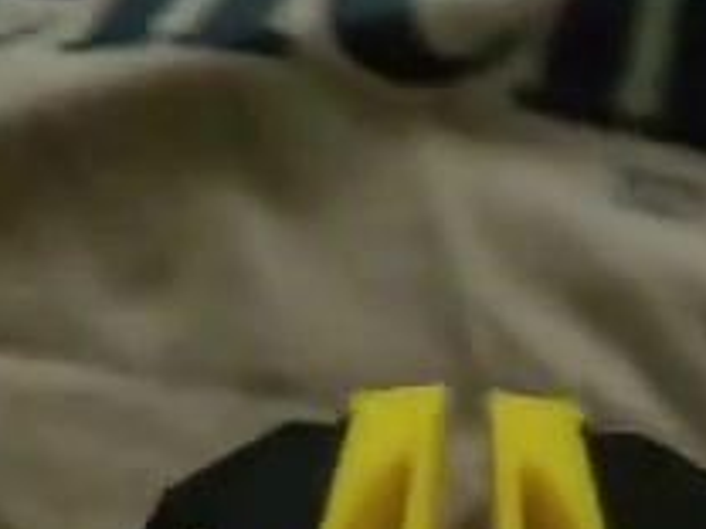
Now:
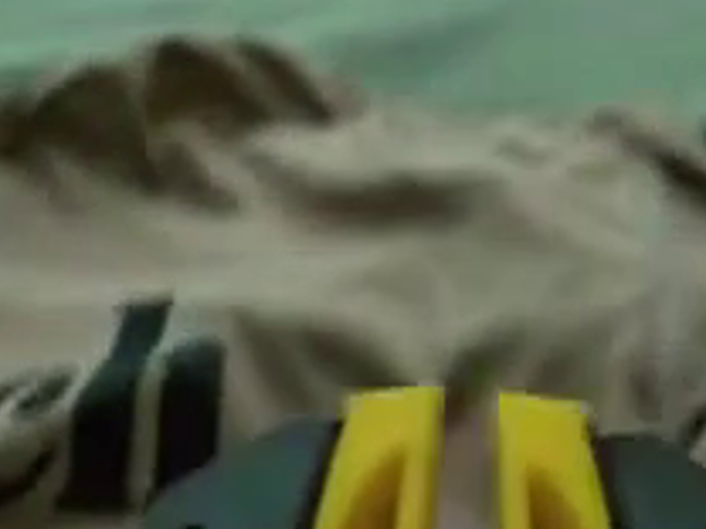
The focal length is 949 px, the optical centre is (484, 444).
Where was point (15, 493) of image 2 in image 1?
[458, 74]
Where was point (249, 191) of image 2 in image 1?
out of view
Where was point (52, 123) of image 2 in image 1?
out of view
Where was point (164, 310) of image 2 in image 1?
out of view
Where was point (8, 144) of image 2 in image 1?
out of view
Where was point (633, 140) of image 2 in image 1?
out of view
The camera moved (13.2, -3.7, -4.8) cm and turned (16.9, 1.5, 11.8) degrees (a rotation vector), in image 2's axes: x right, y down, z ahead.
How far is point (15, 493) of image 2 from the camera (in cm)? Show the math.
Same point in image 1: (458, 74)
Lens distortion: too large to triangulate
Depth ≈ 29.2 cm
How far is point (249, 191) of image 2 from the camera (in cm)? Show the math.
Same point in image 1: out of view, so can't triangulate
Depth ≈ 39.0 cm
